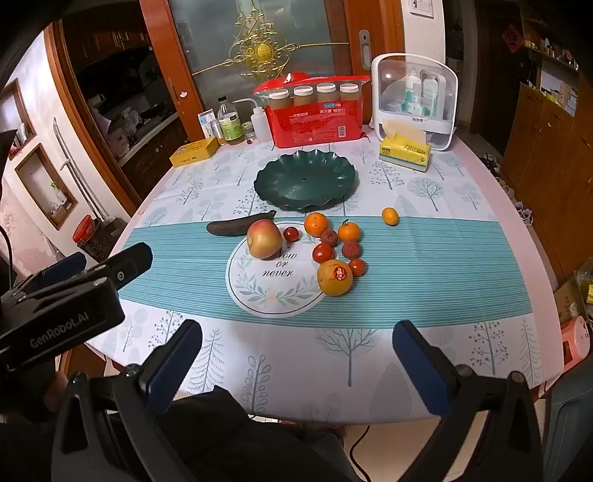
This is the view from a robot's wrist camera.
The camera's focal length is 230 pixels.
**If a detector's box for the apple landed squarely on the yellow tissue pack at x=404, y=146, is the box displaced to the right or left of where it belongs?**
right

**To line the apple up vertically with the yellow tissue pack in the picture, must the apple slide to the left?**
no

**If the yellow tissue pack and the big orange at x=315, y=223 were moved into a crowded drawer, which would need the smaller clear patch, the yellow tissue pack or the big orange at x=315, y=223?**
the big orange

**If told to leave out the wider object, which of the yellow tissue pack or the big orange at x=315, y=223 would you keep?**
the big orange

